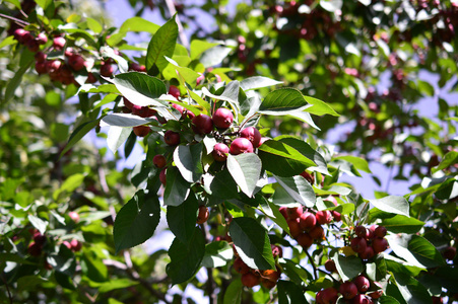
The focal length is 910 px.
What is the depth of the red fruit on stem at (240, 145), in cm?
82.0
